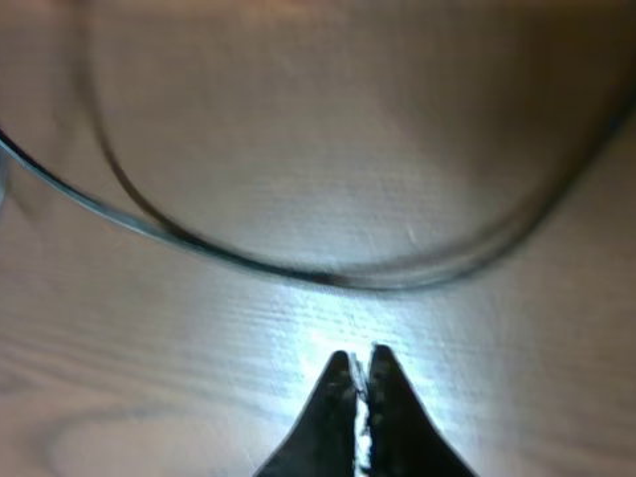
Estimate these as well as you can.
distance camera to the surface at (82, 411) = 9.2 inches
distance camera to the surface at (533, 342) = 6.3 inches
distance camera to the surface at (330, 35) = 6.3 inches
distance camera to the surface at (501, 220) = 6.1 inches
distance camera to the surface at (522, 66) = 5.7 inches
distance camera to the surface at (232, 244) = 7.4 inches
